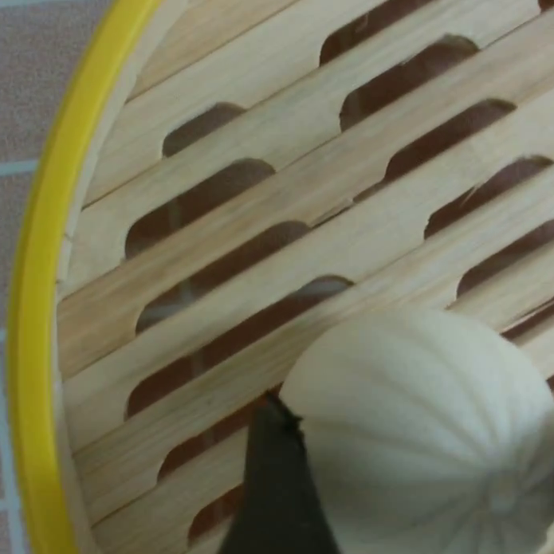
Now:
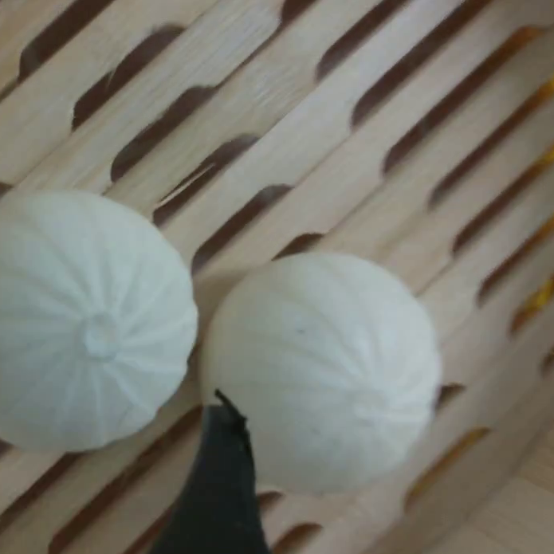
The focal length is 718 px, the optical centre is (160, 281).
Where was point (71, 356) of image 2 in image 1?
[466, 504]
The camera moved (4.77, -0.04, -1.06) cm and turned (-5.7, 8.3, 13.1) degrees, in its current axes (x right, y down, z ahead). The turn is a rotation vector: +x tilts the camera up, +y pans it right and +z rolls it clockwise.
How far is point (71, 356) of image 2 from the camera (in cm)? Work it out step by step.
Match in image 1: (466, 504)
Lens distortion: small
Without the rotation = (466, 504) rotated by (5.7, -8.3, -13.1) degrees = (376, 361)
Disparity in x = 376 - 71 = 305 px
Pixels from centre = 376 - 160 = 216 px
Depth = (focal length · move right - pixels from centre · move ahead) / disparity = (718 · 4.77 - 216 · (-1.06)) / 305 = (3424.86 - (-228.96)) / 305 = 3653.82 / 305 = 12.0 cm
